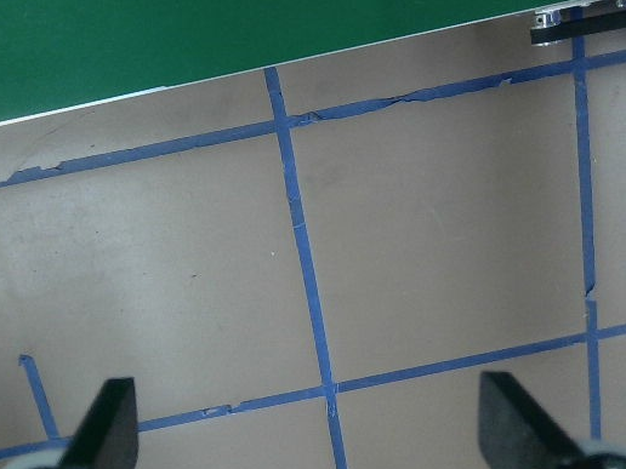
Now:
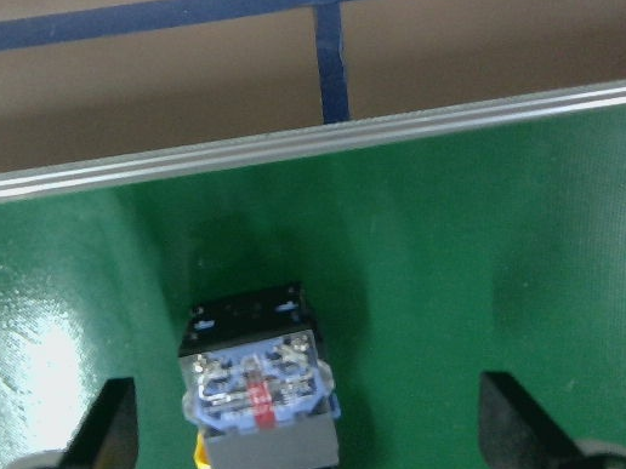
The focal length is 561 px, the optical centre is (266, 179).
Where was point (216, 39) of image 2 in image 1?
out of view
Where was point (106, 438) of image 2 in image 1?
on the gripper
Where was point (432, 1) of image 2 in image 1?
out of view
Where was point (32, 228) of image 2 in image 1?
out of view
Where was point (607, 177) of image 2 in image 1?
out of view
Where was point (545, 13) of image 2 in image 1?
out of view
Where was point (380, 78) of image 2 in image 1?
out of view
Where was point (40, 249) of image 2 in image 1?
out of view
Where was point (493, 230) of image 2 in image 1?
out of view
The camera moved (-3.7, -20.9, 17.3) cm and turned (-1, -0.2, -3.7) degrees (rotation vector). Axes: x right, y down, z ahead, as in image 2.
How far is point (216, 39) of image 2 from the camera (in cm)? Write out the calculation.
Same point in image 1: out of view, so can't triangulate
Depth ≈ 20.7 cm
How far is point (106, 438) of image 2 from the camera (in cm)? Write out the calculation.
Same point in image 1: it moves with the camera, so can't triangulate
Depth ≈ 11.6 cm
